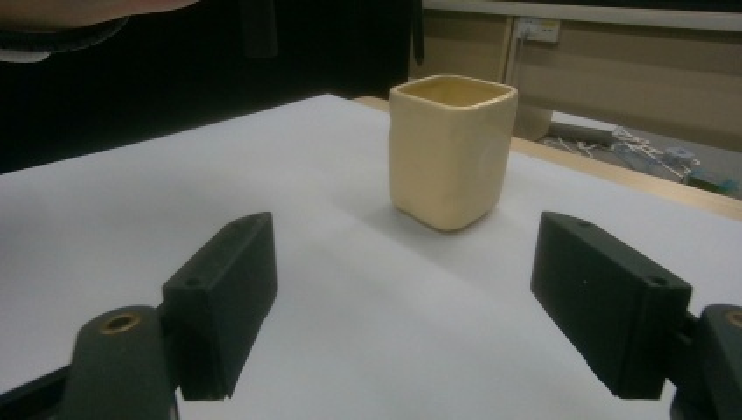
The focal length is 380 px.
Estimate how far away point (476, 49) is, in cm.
165.0
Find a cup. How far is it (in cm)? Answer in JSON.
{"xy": [452, 151], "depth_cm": 28.3}
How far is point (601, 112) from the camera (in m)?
1.435
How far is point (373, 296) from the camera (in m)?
0.272
